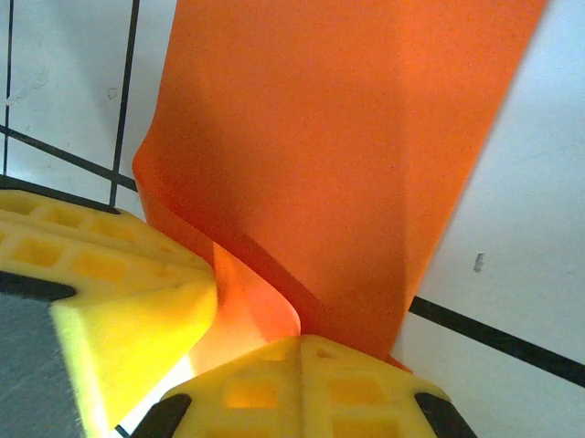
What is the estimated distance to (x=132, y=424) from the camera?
14.2 cm

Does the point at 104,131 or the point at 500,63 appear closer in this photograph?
the point at 500,63

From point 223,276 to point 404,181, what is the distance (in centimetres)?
5.7

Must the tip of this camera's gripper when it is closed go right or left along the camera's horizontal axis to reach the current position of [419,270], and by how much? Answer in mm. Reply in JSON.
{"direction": "right", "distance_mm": 25}

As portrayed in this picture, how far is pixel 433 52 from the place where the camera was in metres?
0.07

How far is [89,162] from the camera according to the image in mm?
145

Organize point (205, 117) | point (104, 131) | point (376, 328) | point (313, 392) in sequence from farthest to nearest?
point (104, 131) → point (205, 117) → point (376, 328) → point (313, 392)

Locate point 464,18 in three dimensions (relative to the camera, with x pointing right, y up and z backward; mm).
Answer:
(33, 40, -69)

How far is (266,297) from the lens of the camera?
0.10 meters

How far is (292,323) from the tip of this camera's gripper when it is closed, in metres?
0.008

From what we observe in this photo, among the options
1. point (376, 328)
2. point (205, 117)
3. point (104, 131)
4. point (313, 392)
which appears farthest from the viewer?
point (104, 131)

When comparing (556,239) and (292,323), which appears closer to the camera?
(556,239)

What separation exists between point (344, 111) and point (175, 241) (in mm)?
66

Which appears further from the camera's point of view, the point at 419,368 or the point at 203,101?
the point at 203,101

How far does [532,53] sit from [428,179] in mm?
28

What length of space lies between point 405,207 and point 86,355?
7.0 centimetres

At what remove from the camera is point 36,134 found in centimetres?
16.8

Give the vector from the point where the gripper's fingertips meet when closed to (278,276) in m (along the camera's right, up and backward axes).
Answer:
(-0.006, 0.020, -0.004)

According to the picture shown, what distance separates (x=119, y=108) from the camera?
13.1 cm

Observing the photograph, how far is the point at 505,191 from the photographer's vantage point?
6.8 centimetres

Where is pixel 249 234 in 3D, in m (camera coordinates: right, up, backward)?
(-0.012, -0.003, -0.101)

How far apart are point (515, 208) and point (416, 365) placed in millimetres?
39

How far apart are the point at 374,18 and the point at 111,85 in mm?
101

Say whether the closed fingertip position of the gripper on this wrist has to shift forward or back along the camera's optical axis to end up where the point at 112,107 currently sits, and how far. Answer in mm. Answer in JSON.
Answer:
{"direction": "forward", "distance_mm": 41}

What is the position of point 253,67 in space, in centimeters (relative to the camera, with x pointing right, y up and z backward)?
(-1.0, 4.2, -9.7)

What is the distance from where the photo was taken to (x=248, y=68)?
98 mm

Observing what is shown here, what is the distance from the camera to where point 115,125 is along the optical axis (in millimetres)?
133
